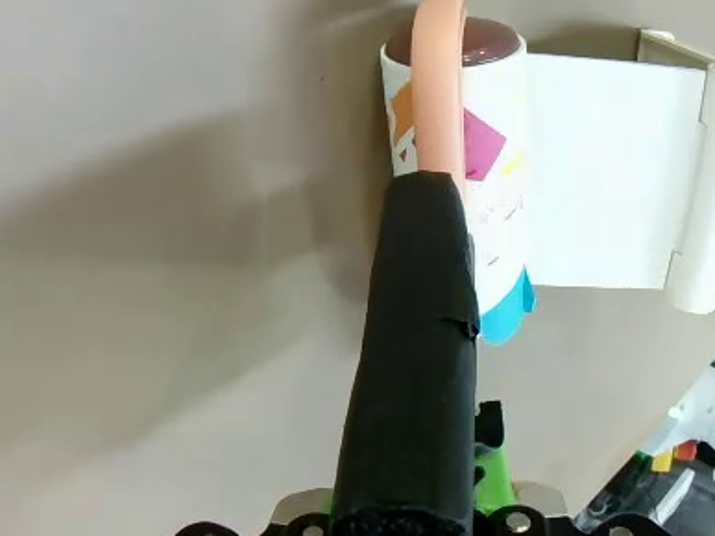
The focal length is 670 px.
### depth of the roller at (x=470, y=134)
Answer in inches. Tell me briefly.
7.0 inches, roughly.

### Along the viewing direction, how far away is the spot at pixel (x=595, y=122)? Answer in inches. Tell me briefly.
Roughly 10.0 inches from the viewpoint.

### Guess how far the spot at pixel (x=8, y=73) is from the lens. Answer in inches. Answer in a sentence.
The camera is 5.2 inches from the spot at pixel (x=8, y=73).

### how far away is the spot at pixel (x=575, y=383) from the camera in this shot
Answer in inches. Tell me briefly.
Looks like 16.8 inches.

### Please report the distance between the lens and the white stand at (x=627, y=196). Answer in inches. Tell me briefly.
Roughly 10.4 inches.

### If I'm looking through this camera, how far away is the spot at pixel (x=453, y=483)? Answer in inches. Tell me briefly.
Around 3.5 inches.

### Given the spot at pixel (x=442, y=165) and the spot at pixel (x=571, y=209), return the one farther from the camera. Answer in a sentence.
The spot at pixel (x=571, y=209) is more distant.

